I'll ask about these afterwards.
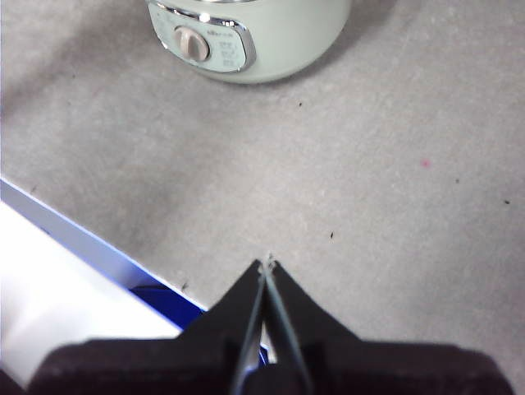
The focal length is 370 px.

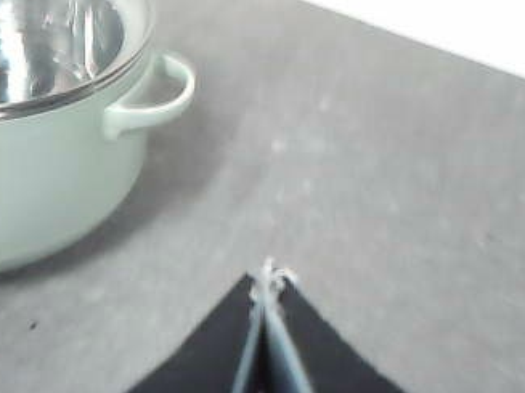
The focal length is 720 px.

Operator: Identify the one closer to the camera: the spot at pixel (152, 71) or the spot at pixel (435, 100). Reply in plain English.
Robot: It's the spot at pixel (152, 71).
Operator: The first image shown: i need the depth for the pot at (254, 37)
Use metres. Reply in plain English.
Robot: About 0.368 m from the camera.
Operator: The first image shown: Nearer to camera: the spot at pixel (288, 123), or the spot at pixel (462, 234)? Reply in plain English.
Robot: Pretty sure it's the spot at pixel (462, 234).
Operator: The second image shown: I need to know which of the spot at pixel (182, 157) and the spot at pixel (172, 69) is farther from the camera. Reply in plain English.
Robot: The spot at pixel (182, 157).
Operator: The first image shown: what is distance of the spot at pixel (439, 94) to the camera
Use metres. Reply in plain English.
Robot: The camera is 0.435 m from the spot at pixel (439, 94).
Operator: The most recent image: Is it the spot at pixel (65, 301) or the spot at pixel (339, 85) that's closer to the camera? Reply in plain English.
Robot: The spot at pixel (65, 301), it seems.
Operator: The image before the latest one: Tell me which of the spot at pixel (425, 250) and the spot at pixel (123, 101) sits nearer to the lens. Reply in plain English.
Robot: The nearer one is the spot at pixel (425, 250).
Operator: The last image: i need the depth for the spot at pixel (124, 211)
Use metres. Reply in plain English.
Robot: 0.513 m from the camera.
